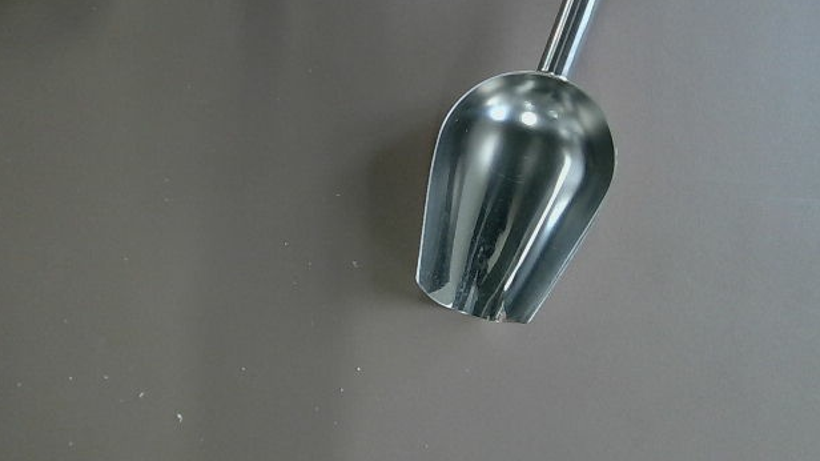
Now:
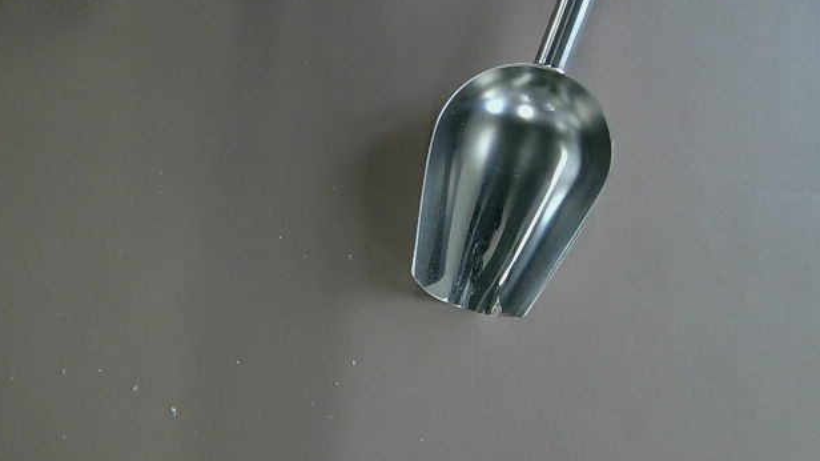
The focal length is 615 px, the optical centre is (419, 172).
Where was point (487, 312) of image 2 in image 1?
[492, 318]
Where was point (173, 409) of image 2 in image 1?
[179, 416]
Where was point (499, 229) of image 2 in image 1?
[503, 235]
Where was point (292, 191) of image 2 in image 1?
[296, 198]
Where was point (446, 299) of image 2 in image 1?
[451, 305]
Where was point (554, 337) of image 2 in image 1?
[558, 343]
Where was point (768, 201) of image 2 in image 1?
[771, 207]
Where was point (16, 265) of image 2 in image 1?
[23, 273]
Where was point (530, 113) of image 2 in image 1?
[533, 120]
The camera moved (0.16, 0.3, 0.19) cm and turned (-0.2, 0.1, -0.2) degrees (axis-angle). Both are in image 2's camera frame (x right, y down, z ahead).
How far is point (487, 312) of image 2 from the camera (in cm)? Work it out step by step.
Match in image 1: (492, 318)
Lens distortion: small
With the camera's turn undone = (492, 318) rotated by (0.2, -0.1, 0.2) degrees = (490, 316)
Disparity in y = 316 - 312 = 4 px, too small to triangulate
Estimated depth ≈ 35.4 cm
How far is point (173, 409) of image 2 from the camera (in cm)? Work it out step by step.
Match in image 1: (179, 416)
Lens distortion: small
With the camera's turn undone = (179, 416) rotated by (0.2, -0.1, 0.2) degrees = (177, 413)
Disparity in x = 177 - 173 = 4 px, too small to triangulate
Estimated depth ≈ 37.0 cm
